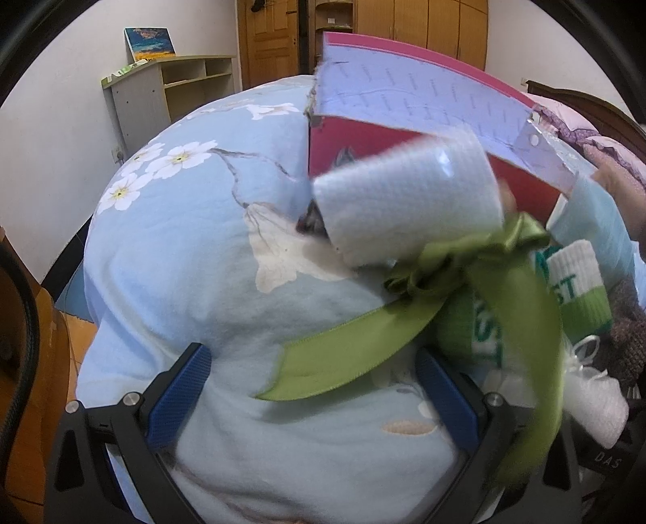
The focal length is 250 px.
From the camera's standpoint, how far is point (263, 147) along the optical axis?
0.18 metres

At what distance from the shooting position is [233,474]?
2.49 inches

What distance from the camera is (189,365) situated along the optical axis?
8.0 cm

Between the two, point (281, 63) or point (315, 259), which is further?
point (281, 63)

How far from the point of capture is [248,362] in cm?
9.2

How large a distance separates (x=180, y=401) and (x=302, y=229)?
100mm

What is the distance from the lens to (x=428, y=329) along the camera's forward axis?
9.8 cm

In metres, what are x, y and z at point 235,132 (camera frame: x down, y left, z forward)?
(-0.132, 0.071, 0.194)

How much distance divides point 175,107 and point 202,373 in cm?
202.3

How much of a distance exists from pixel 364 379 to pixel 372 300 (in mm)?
36

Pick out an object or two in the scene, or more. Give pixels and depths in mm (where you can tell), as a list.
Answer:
- flowered blanket [174, 258]: 116 mm
- green ribbon [403, 334]: 81 mm
- pink box [355, 141]
- ribboned roll [408, 201]

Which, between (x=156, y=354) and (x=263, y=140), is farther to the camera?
(x=263, y=140)

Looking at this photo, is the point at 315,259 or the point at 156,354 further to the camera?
the point at 315,259

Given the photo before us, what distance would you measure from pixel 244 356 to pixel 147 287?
0.208ft

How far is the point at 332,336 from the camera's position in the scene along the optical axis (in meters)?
0.09

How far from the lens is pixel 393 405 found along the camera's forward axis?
0.275 ft

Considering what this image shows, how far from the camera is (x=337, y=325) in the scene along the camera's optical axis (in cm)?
10.3

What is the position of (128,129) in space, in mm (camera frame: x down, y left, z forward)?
(-815, 1028, 912)
